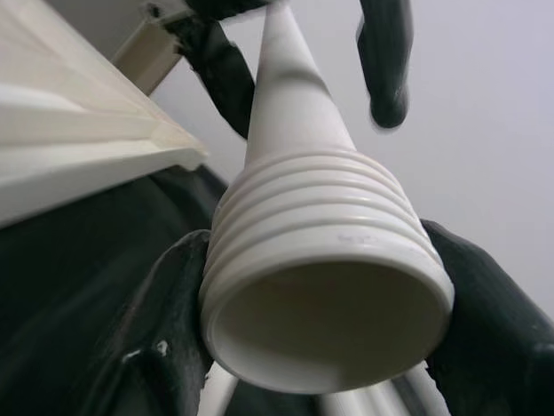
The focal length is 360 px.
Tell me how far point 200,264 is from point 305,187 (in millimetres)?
26

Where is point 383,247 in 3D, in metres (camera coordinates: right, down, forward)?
(0.016, 0.006, 0.056)

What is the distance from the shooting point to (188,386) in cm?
6.3

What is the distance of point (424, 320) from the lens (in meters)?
0.066

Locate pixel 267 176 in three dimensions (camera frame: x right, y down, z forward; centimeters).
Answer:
(-0.2, -0.6, 6.8)

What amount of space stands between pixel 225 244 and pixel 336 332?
0.034 metres

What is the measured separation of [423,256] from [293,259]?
0.072 feet

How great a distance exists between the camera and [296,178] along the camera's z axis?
0.216 ft

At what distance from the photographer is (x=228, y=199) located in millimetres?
73

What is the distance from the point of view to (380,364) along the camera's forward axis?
0.240 ft

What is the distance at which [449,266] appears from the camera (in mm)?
67

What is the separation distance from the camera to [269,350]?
3.00 inches

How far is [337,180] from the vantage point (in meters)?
0.065

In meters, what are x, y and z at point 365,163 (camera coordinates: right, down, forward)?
(0.018, -0.009, 0.073)

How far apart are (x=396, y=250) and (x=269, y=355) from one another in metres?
0.037

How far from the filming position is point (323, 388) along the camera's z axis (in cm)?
7.5

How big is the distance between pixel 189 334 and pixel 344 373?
0.034m
